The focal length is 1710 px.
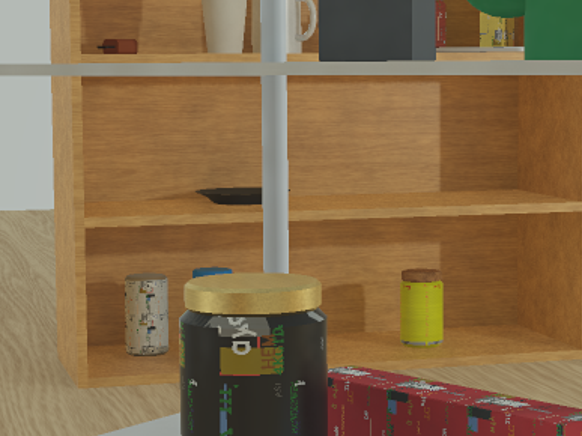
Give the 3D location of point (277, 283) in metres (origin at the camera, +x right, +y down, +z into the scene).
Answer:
(-0.007, 0.035, 0.906)

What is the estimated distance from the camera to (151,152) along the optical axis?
8.956ft

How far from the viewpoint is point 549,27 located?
2.525 feet

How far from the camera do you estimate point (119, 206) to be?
2.619 m

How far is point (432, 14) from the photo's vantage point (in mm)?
1020

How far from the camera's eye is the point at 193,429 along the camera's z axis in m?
0.903

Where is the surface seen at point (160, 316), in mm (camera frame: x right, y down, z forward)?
(-201, 151, 2633)

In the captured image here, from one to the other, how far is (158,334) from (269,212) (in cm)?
146.7

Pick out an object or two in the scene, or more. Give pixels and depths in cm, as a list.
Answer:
- box [471, 435]: 91.6 cm
- block [378, 27]: 101.2 cm
- jar [253, 385]: 88.5 cm

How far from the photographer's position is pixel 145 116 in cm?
272.3

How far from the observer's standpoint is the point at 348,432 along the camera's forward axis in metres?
0.995

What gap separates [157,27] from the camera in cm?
271.5
